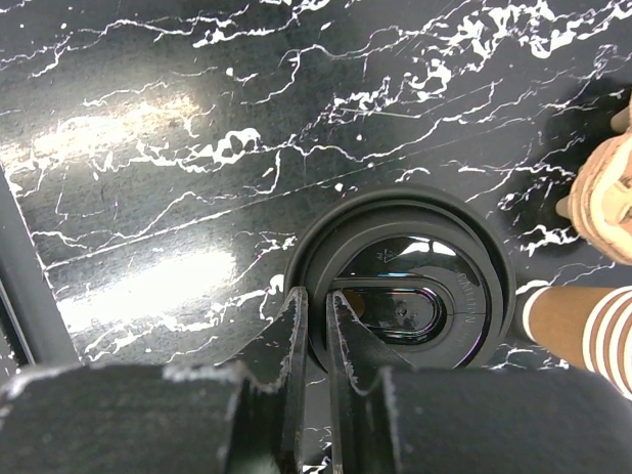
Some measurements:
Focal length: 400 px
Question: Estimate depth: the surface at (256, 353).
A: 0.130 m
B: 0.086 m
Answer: B

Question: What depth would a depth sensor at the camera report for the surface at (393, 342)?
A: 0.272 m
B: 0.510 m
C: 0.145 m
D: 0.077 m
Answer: C

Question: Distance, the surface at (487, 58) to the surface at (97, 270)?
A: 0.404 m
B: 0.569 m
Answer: A

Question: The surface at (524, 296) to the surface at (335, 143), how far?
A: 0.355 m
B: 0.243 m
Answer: B

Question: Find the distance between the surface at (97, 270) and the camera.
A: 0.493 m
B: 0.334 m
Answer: B

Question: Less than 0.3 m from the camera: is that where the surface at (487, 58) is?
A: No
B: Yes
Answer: A

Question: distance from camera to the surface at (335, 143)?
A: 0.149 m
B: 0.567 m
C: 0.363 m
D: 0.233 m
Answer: C

